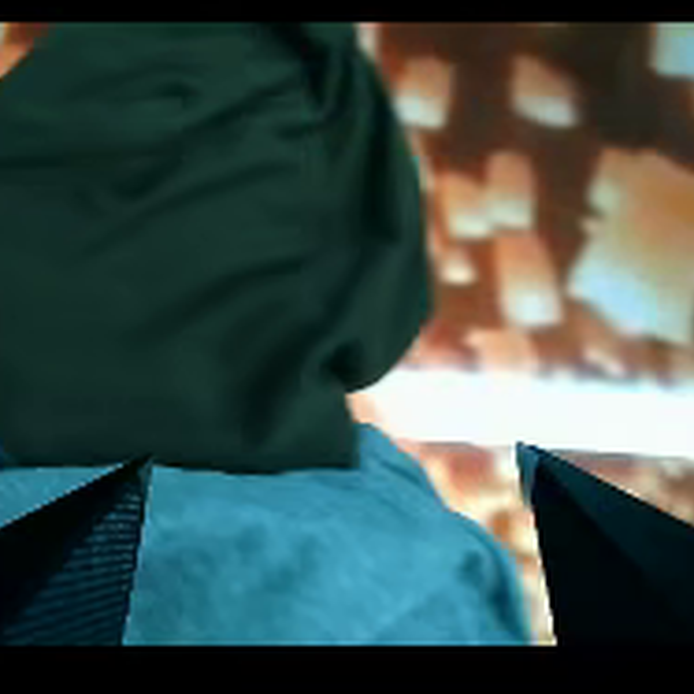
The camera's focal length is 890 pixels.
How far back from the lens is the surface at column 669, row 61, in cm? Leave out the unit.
43.9
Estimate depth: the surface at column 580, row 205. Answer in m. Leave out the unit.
0.412
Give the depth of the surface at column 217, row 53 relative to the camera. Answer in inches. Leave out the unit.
14.3
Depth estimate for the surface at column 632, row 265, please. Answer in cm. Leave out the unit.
41.1
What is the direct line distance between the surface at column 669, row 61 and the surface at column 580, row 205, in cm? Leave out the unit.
9.4
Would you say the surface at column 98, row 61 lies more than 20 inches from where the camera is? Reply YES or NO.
NO
